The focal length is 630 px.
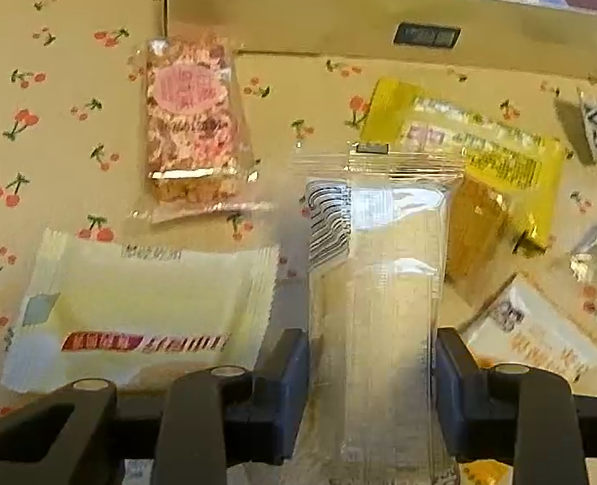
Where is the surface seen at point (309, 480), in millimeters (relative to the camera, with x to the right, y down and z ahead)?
(2, 57, 142)

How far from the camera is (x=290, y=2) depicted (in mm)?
266

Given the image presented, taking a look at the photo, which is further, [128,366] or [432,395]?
[128,366]

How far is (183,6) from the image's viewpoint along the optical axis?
10.35 inches

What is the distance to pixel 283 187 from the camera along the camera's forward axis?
0.25 m

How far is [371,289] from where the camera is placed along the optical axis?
0.15m

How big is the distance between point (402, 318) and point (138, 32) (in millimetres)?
216

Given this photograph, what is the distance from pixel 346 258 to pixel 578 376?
0.11m

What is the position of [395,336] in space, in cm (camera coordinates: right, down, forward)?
(2.3, 2.2, 14.5)

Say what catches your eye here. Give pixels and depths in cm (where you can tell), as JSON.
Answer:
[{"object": "pink bar", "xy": [193, 133], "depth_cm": 23.1}, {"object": "pale yellow pack", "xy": [139, 318], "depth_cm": 19.9}, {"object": "clear-wrapped white snack bar", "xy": [378, 292]}, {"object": "open pink-lined box", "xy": [399, 32], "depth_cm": 28.4}]

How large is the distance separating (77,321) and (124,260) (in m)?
0.03

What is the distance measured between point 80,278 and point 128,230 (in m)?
0.03

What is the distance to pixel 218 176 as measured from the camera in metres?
0.23

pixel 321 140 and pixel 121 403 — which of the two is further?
pixel 321 140

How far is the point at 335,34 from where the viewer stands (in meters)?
0.28

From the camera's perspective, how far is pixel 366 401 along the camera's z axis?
141 mm

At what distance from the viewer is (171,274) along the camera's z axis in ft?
0.67

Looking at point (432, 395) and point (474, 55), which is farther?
point (474, 55)
